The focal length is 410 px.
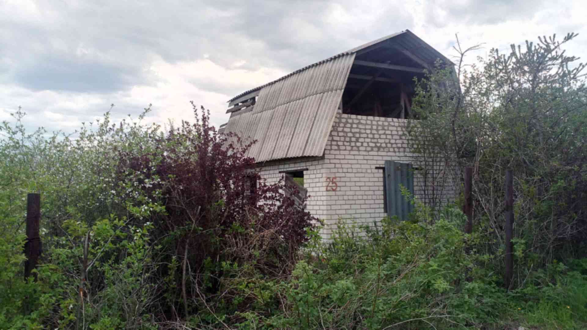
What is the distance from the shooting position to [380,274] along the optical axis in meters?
3.51

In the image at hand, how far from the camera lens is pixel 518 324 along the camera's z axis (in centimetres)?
451

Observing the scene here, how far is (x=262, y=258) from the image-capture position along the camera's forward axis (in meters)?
4.68

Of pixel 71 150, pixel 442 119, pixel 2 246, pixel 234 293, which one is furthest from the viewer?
pixel 442 119

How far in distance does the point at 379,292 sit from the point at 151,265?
2.27m

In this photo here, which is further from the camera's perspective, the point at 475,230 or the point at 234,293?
the point at 475,230

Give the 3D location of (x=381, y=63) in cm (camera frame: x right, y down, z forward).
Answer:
(206, -238, 957)

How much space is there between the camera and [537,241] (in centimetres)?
592

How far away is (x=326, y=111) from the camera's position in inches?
317

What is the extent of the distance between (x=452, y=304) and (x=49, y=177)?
177 inches

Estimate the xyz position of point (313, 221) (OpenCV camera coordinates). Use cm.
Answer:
(43, 121, 868)

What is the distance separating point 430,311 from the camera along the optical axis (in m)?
3.59

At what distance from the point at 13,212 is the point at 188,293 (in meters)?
1.94

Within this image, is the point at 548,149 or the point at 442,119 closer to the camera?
the point at 548,149

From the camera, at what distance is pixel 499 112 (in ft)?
22.0

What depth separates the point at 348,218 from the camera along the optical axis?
7.78 meters

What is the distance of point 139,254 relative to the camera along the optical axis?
3.69 metres

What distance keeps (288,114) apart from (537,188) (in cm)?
522

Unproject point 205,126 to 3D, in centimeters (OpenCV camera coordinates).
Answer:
(-112, -49, 520)

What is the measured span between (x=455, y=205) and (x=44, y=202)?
535cm

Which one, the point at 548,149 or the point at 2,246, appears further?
the point at 548,149

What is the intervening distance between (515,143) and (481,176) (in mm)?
737

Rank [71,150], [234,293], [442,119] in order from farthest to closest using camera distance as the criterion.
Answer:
[442,119] > [71,150] > [234,293]
